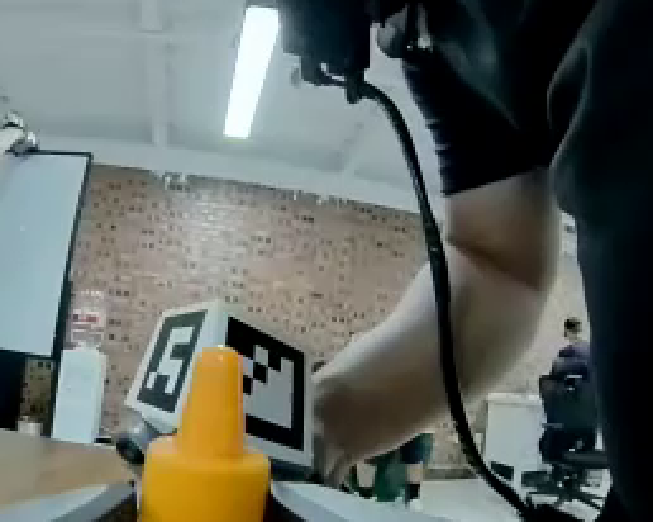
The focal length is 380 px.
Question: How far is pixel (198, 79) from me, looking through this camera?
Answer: ~2.69 m.

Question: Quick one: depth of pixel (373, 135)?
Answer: ~3.28 m.

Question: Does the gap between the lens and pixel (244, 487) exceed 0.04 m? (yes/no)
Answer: Yes.

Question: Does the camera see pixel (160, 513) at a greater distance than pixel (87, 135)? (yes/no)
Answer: No.

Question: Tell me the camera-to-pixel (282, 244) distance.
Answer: ~3.37 m.

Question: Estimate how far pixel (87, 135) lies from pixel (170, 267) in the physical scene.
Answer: ~1.57 m.

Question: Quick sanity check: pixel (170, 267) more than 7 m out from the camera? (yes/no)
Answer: No.

